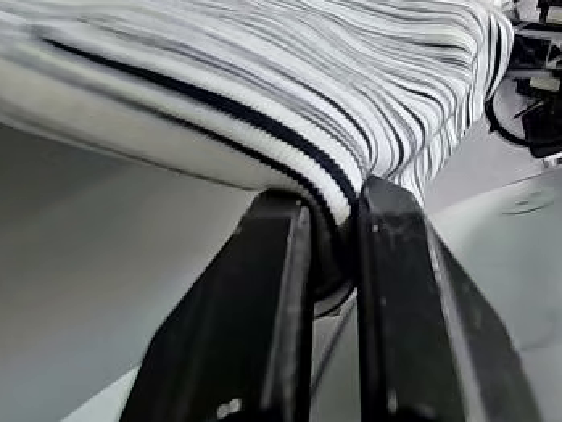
Identify the one closer to the camera: the point at <268, 277> or the T-shirt at <157, 63>.
The point at <268, 277>.
Using depth, how far is the T-shirt at <157, 63> from the point at <0, 2>?
6.0 cm.
How far is the point at <289, 102> from the point at <268, 277>?
3.7 cm.
Verify: the point at <289, 102> has smaller depth from the camera than the point at <0, 2>. Write 1 for yes and 0 for no.
1
